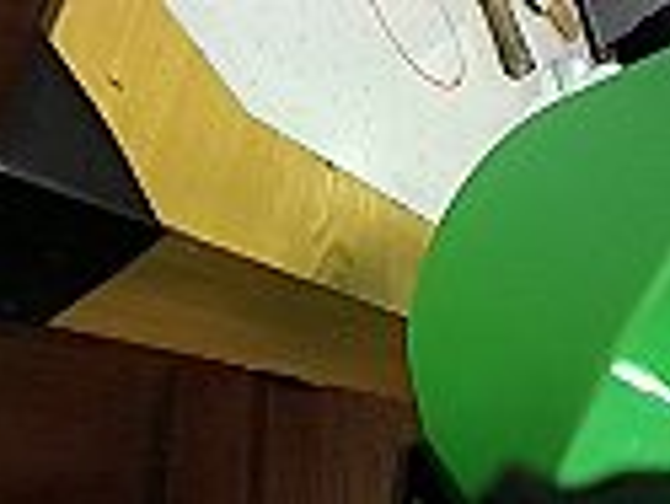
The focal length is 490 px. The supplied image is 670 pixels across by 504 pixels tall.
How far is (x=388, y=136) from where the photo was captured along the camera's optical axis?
0.271 metres

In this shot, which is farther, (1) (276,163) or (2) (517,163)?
(1) (276,163)

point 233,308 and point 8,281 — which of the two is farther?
point 233,308

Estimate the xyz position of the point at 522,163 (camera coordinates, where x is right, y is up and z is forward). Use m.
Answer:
(0.040, 0.019, 0.102)

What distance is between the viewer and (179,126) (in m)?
0.162

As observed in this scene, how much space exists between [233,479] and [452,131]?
89.2 centimetres

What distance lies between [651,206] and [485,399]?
4.2 centimetres

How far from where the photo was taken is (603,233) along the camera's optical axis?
0.073m

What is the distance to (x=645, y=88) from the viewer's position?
8.6 cm

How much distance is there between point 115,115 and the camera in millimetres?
147

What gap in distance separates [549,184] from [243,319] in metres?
0.171

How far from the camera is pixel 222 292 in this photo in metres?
0.198

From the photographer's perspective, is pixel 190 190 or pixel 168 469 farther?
pixel 168 469

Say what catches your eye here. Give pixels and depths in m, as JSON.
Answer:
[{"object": "green bowl", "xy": [629, 270], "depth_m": 0.067}]

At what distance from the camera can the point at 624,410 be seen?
0.541 ft

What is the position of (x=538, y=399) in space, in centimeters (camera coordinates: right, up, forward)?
(3.2, -2.3, 7.5)

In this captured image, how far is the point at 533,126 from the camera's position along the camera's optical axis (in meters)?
0.111

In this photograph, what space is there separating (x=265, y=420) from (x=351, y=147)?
0.932m
